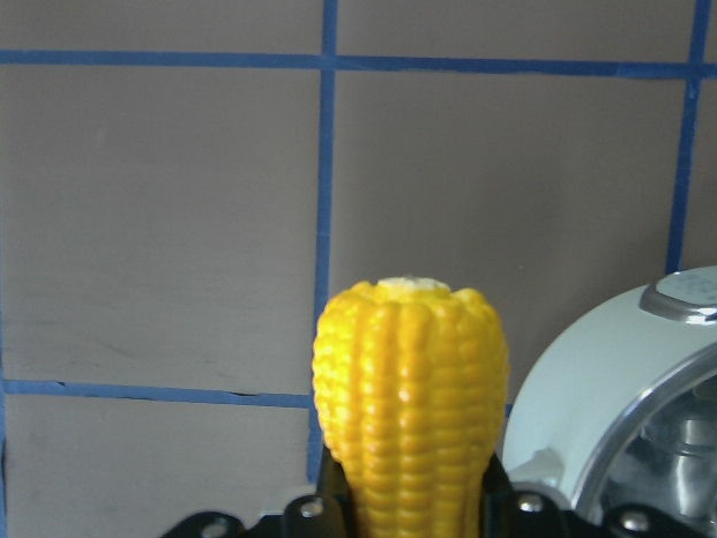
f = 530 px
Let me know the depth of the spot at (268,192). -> approximately 37.3 cm
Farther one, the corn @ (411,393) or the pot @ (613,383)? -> the pot
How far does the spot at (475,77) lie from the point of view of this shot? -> approximately 35.7 cm
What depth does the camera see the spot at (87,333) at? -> approximately 39.1 cm
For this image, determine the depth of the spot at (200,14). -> approximately 36.3 cm
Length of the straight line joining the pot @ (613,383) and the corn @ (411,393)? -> approximately 18.4 cm
